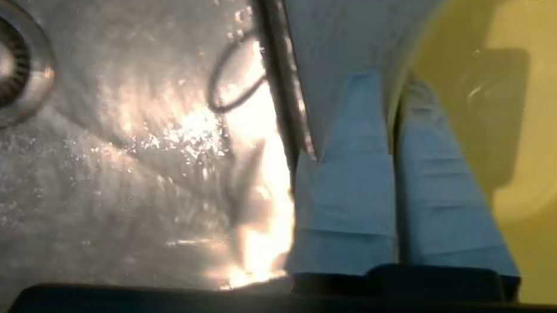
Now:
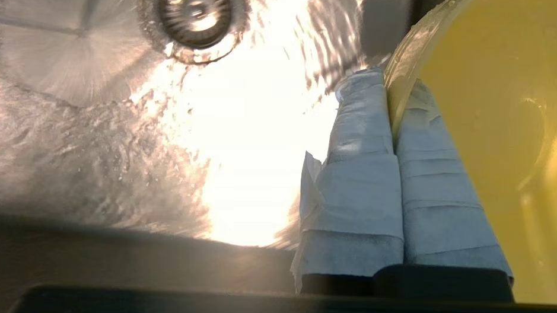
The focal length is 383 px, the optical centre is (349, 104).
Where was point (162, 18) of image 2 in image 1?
out of view
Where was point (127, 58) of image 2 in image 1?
out of view
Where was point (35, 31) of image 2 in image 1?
out of view
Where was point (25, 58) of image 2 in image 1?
out of view
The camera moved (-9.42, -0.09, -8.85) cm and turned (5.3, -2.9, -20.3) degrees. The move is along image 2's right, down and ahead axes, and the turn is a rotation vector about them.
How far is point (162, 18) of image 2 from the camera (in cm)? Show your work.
Same point in image 1: out of view, so can't triangulate
Estimated depth ≈ 43.7 cm
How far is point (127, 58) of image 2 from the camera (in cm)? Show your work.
Same point in image 1: out of view, so can't triangulate
Estimated depth ≈ 43.8 cm
